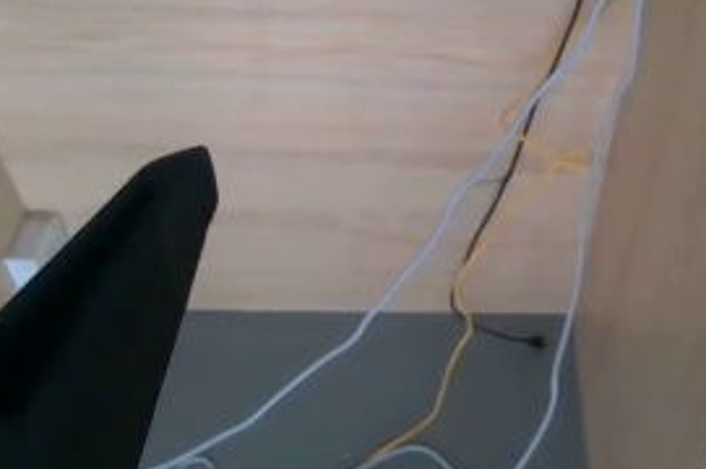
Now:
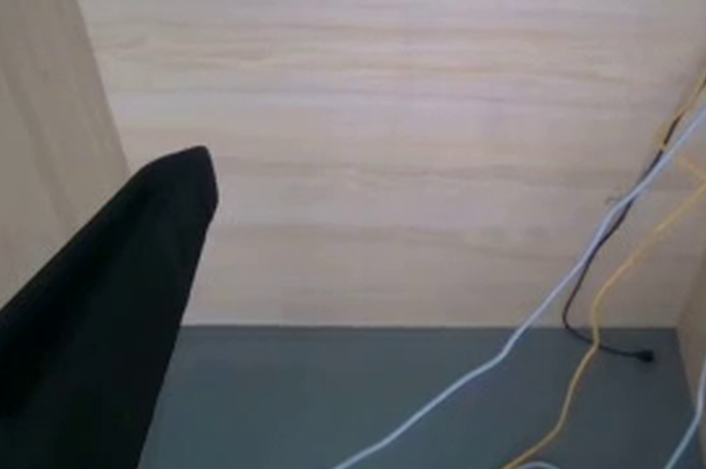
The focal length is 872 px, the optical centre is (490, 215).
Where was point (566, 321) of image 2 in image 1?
[454, 306]
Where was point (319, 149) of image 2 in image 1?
[183, 131]
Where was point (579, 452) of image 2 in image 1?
[453, 435]
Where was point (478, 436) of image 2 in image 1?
[356, 419]
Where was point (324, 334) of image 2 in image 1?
[214, 317]
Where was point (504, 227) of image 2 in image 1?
[380, 211]
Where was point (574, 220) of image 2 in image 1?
[450, 203]
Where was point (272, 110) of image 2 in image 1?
[130, 91]
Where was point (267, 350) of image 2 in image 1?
hidden
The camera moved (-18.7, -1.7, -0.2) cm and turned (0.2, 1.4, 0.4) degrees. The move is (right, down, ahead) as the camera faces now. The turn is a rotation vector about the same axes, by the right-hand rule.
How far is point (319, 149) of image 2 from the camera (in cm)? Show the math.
Match in image 1: (183, 131)
Lens distortion: small
Without the rotation = (183, 131) rotated by (-0.2, -1.4, -0.4) degrees = (158, 136)
Parallax in x = 158 − 319 = -161 px
Pixels from centre = 158 − 490 = -332 px
Depth = (focal length × move right − pixels from centre × move ahead) ÷ parallax = (872 × (-18.7) − (-332) × (-0.2)) ÷ (-161) = (-16306.4 − 66.4) ÷ (-161) = -16372.8 ÷ (-161) = 101.7 cm
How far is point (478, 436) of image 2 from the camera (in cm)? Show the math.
Match in image 1: (356, 419)
Lens distortion: small
Without the rotation = (356, 419) rotated by (-0.2, -1.4, -0.4) degrees = (335, 424)
Parallax in x = 335 − 478 = -143 px
Pixels from centre = 335 − 490 = -155 px
Depth = (focal length × move right − pixels from centre × move ahead) ÷ parallax = (872 × (-18.7) − (-155) × (-0.2)) ÷ (-143) = (-16306.4 − 31) ÷ (-143) = -16337.4 ÷ (-143) = 114.2 cm
